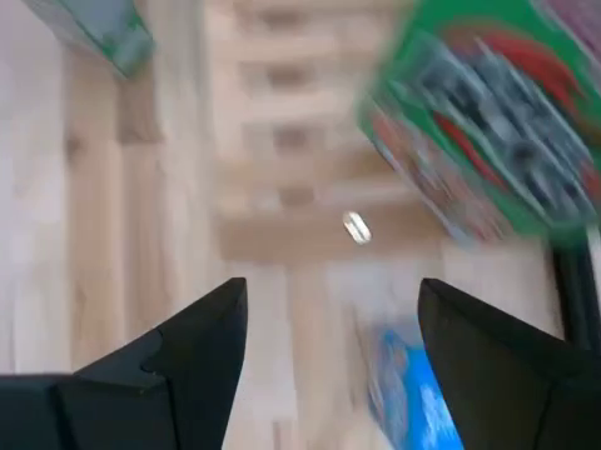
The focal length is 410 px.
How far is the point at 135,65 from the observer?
1.150 ft

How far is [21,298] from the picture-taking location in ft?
1.058

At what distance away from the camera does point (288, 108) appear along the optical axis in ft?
0.608

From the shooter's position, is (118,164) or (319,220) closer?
(319,220)

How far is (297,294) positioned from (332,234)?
0.171m

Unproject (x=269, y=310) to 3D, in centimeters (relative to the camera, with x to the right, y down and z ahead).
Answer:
(-2.6, 7.2, 33.8)

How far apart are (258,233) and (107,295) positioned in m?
0.214

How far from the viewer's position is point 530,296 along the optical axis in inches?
14.17

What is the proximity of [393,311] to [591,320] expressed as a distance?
17.3cm

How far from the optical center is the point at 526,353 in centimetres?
6.5

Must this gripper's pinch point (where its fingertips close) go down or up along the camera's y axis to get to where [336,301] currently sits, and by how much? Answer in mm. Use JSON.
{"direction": "down", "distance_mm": 46}

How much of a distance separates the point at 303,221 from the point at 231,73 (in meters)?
0.073

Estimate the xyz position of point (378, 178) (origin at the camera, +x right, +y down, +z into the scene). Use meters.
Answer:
(0.035, -0.021, 0.183)

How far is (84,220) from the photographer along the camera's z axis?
1.101 feet

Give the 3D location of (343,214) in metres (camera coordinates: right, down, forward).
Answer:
(0.019, -0.005, 0.179)

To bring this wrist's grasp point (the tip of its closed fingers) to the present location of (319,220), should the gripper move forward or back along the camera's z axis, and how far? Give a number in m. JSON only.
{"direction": "forward", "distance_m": 0.069}

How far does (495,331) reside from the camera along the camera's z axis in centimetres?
7.3

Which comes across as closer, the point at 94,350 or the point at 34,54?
the point at 94,350

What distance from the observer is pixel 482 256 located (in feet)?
1.180

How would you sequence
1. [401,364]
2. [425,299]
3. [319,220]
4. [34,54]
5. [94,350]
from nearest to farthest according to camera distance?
[425,299] < [319,220] < [401,364] < [94,350] < [34,54]

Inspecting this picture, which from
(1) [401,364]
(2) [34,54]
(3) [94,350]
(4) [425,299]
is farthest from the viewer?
(2) [34,54]

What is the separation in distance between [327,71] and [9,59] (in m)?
0.320

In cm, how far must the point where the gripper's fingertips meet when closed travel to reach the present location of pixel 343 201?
7.7

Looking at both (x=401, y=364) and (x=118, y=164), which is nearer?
(x=401, y=364)

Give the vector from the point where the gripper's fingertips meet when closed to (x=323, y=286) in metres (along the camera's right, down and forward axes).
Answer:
(0.010, 0.034, 0.236)

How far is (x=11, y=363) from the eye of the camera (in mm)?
315

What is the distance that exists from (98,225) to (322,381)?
0.228 m
